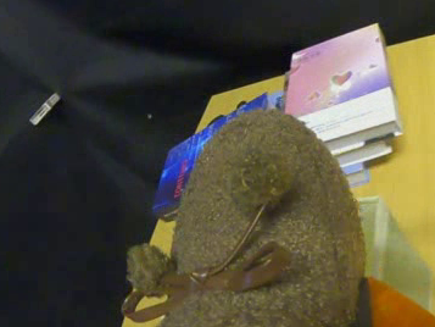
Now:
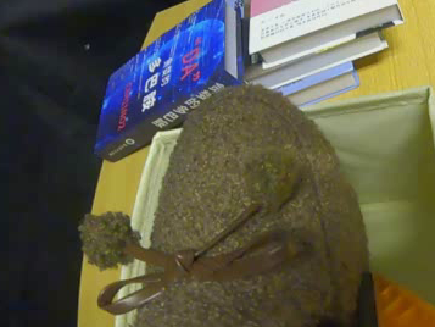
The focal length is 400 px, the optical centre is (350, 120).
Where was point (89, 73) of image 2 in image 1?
[150, 143]
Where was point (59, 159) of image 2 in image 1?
[115, 211]
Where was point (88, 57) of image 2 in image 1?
[150, 128]
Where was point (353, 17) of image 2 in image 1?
[361, 130]
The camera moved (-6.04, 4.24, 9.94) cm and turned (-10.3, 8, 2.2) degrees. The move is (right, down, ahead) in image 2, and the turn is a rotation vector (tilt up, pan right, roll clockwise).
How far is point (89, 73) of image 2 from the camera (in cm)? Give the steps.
In image 1: (150, 143)
Lens distortion: too large to triangulate
Depth ≈ 84.1 cm
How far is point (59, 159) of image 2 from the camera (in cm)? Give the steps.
In image 1: (115, 211)
Lens distortion: too large to triangulate
Depth ≈ 79.4 cm
